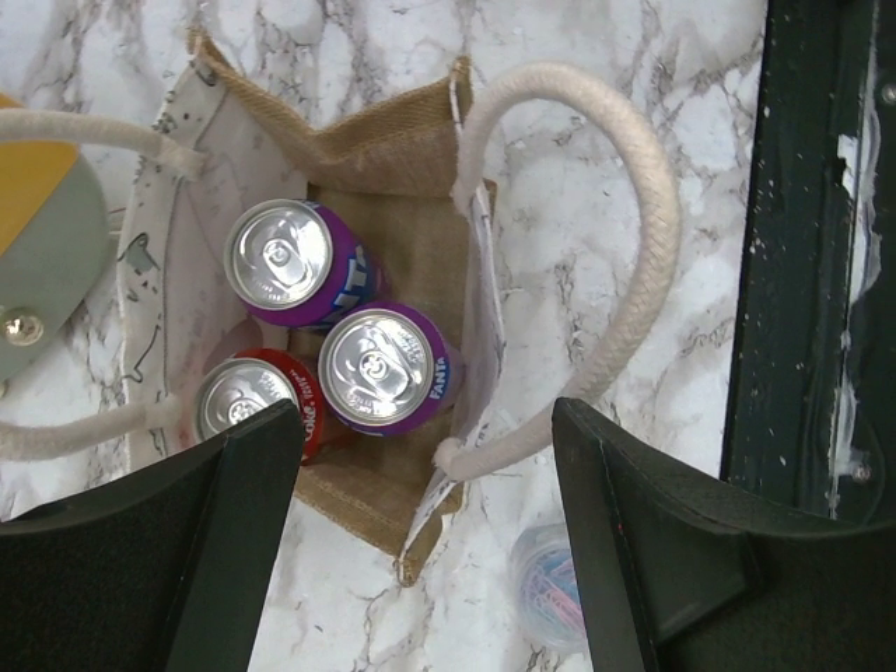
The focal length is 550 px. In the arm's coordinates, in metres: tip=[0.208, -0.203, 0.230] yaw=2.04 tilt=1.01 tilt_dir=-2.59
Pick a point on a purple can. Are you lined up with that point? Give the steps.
Purple can: pixel (297, 266)
Going straight down, the gripper lands at: (481, 412)
Offset right in the picture ≈ -0.078 m
Offset up in the picture ≈ 0.069 m
Picture right, in the arm's axes = (cos(yaw), sin(yaw)) = (cos(2.04), sin(2.04)) = (-0.452, 0.892)
Picture up, in the arm's axes = (-sin(yaw), cos(yaw)) = (-0.892, -0.452)
Move = offset right · picture right + offset up · picture up = -0.078 · (-0.452, 0.892) + 0.069 · (-0.892, -0.452) = (-0.026, -0.101) m
Goal = tip + move = (0.208, -0.203) + (-0.026, -0.101) = (0.182, -0.304) m
Distance to move = √((-0.026)² + (-0.101)²) = 0.104 m
Lined up (within 0.02 m)? 0.104 ≥ 0.02, so no
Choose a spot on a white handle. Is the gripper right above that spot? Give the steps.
White handle: pixel (562, 83)
Going straight down, the gripper lands at: (481, 412)
Offset right in the picture ≈ 0.037 m
Offset up in the picture ≈ 0.080 m
Picture right, in the arm's axes = (cos(yaw), sin(yaw)) = (cos(2.04), sin(2.04)) = (-0.452, 0.892)
Picture up, in the arm's axes = (-sin(yaw), cos(yaw)) = (-0.892, -0.452)
Move = offset right · picture right + offset up · picture up = 0.037 · (-0.452, 0.892) + 0.080 · (-0.892, -0.452) = (-0.088, -0.003) m
Goal = tip + move = (0.208, -0.203) + (-0.088, -0.003) = (0.120, -0.206) m
Distance to move = √((-0.088)² + (-0.003)²) = 0.088 m
Lined up (within 0.02 m)? 0.088 ≥ 0.02, so no
